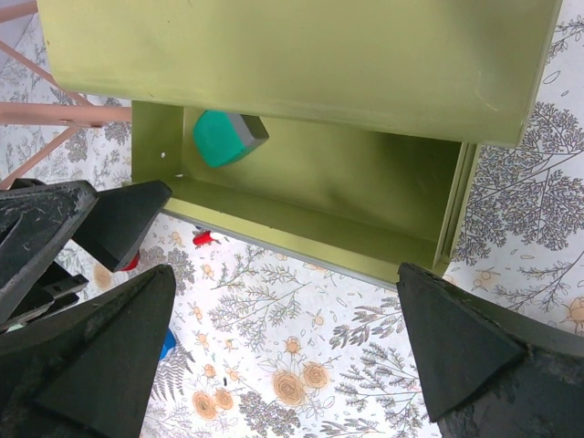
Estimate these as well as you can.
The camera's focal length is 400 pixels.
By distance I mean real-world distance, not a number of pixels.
pixel 263,23 to pixel 13,316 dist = 7.3 in
front-most of pixel 437,143, pixel 197,400 = Pixel 437,143
line length pixel 525,387 to pixel 197,400 = 20.6 in
